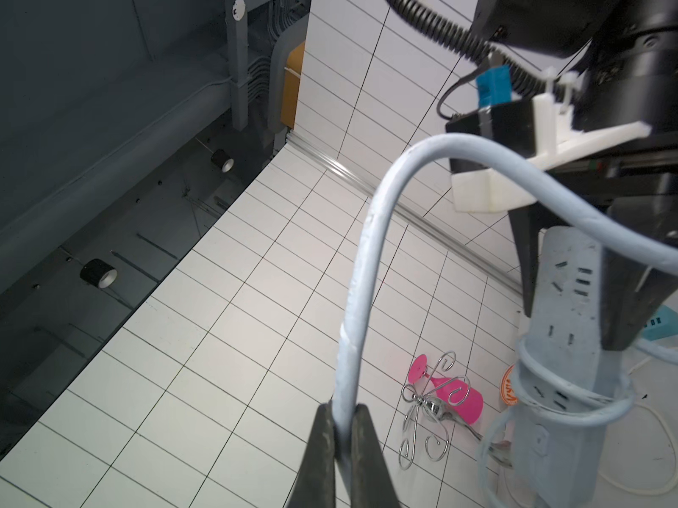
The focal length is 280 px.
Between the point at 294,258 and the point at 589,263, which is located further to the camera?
the point at 294,258

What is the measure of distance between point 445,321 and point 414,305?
10.3cm

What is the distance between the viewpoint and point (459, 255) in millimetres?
913

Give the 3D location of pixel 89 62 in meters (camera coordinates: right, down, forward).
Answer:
(-1.441, -1.036, 1.660)

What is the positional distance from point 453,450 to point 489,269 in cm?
49.7

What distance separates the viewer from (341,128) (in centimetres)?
77.6

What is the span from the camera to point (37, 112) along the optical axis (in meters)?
1.604

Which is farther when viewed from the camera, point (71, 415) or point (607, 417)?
point (71, 415)

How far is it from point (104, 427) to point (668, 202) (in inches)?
30.69

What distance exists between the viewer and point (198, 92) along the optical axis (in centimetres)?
200.3

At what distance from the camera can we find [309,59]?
0.672 m

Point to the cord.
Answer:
[358, 285]

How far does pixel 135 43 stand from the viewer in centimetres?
179.1

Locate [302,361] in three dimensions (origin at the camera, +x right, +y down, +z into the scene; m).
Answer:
(-0.085, 0.239, 0.673)

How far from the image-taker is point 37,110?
1596 millimetres

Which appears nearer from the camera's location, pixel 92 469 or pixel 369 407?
pixel 92 469

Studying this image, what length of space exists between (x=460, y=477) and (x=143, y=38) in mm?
2602

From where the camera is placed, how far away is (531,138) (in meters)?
0.132
